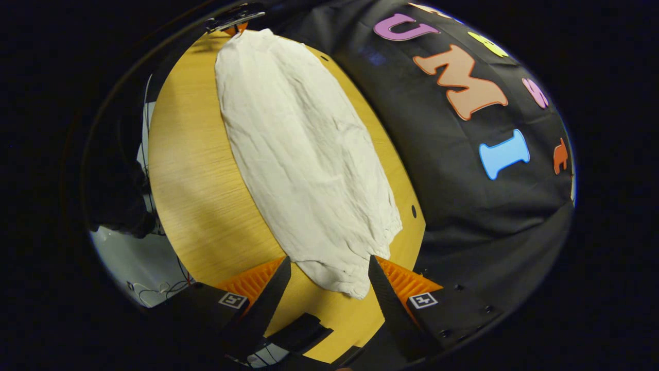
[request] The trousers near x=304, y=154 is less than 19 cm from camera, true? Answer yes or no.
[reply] no
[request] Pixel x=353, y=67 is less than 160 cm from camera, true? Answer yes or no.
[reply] yes
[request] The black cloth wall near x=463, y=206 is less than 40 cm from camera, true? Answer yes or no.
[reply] no
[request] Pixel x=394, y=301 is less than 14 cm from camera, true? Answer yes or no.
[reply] yes
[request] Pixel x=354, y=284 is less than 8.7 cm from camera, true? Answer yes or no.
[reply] no
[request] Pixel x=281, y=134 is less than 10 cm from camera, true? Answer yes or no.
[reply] no
